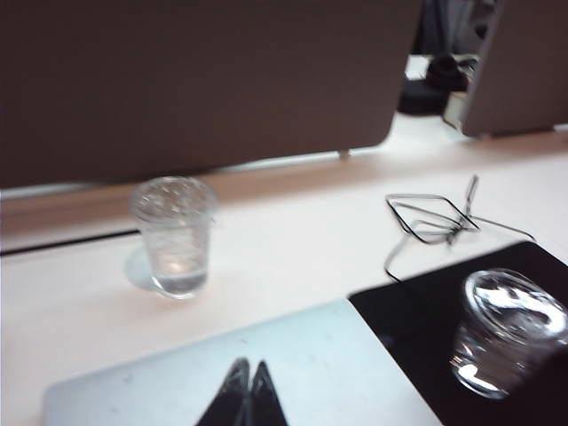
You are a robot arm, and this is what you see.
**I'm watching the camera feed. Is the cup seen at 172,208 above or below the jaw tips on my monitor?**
above

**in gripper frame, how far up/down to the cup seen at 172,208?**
12.7 centimetres down

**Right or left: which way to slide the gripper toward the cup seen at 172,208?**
left

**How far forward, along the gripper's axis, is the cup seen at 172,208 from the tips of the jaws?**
about 32.0 centimetres

